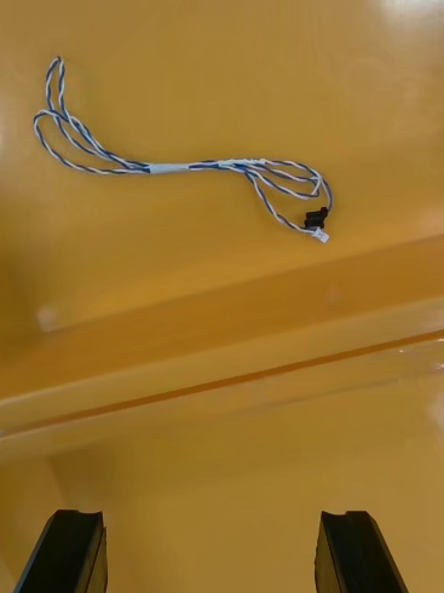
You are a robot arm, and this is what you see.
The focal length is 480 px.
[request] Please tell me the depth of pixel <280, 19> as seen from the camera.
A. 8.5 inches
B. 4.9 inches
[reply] A. 8.5 inches
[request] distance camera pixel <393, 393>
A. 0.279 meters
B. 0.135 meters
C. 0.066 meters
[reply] A. 0.279 meters
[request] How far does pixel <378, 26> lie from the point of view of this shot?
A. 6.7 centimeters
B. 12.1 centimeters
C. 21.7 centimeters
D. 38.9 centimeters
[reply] C. 21.7 centimeters
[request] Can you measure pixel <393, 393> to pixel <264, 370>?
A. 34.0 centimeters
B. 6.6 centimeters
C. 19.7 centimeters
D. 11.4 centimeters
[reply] D. 11.4 centimeters
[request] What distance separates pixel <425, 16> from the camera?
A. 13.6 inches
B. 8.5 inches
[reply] B. 8.5 inches
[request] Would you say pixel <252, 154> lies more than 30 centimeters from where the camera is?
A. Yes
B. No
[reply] B. No
